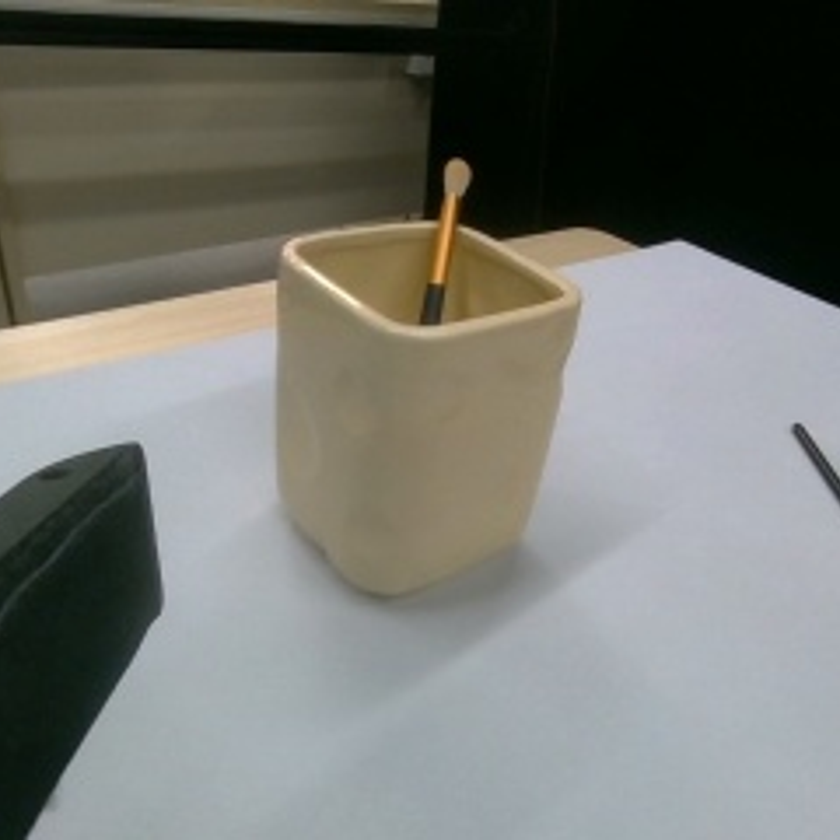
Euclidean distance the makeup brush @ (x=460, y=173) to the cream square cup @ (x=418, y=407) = 11.2 centimeters
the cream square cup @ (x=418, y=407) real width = 9.8 centimeters
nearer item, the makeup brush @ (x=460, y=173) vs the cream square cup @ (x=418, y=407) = the cream square cup
